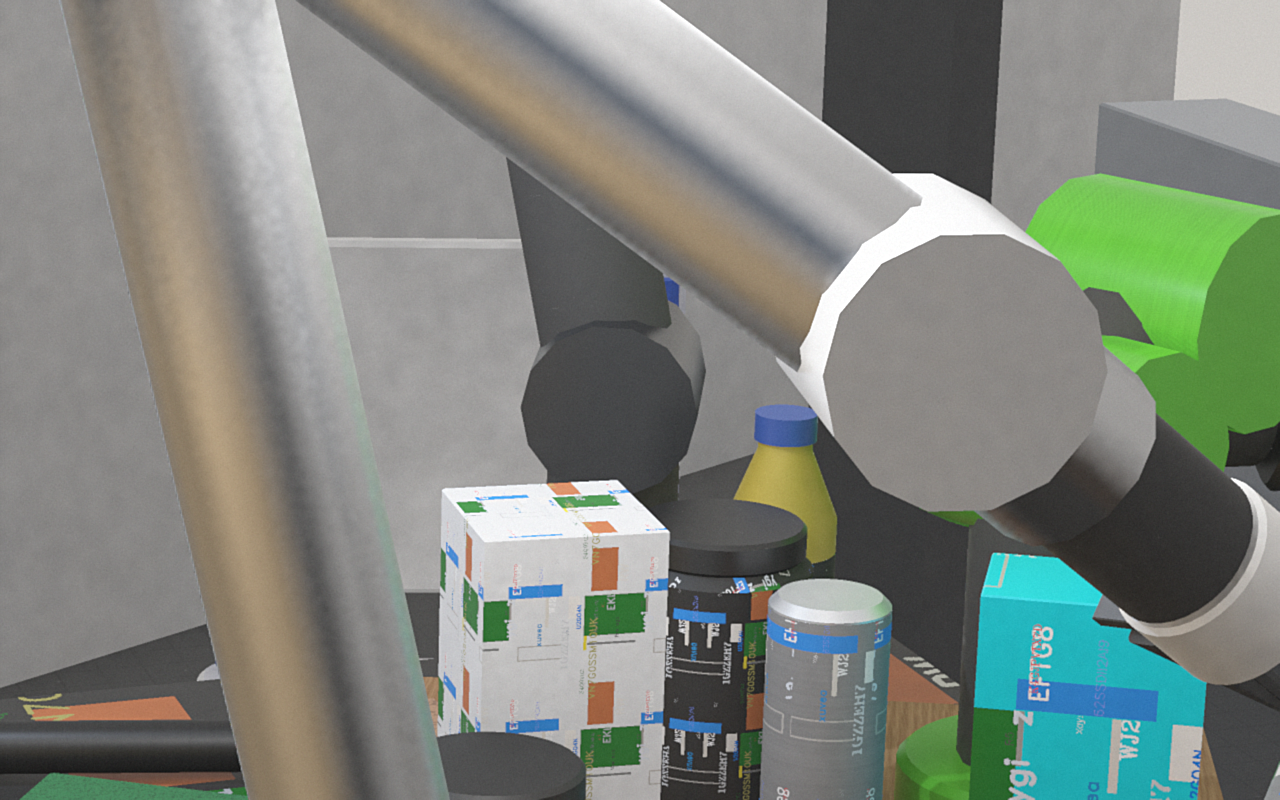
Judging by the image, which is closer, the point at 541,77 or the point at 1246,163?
the point at 541,77

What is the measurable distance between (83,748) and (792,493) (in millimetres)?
352

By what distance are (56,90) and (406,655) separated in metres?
3.266

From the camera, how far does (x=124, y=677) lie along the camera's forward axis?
4399 mm

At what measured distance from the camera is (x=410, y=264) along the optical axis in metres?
2.989

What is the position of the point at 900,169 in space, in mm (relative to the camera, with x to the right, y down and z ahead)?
(274, -242, 3580)

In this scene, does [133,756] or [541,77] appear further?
[133,756]

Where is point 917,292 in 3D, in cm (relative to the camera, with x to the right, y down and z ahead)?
(7.8, -3.0, 95.1)

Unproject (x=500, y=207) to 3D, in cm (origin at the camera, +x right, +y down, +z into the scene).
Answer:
(-20.3, -28.0, 494.3)

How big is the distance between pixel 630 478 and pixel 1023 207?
452.1 centimetres

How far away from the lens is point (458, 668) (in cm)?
133.3

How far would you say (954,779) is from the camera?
1.525 meters

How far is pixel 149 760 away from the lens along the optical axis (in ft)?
5.197

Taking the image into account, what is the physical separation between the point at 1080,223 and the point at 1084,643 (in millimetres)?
236

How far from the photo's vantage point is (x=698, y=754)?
150.1cm

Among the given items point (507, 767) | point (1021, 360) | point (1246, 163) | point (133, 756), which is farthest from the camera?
point (1246, 163)

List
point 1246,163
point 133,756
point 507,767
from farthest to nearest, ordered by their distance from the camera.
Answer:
point 1246,163, point 133,756, point 507,767

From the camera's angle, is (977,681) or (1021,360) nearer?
(1021,360)

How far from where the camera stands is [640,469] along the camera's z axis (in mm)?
1615

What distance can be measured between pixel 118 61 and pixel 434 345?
6.603 ft

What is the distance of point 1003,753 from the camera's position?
1.408 metres

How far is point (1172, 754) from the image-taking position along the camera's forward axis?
1.395 metres

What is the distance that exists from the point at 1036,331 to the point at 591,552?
369mm
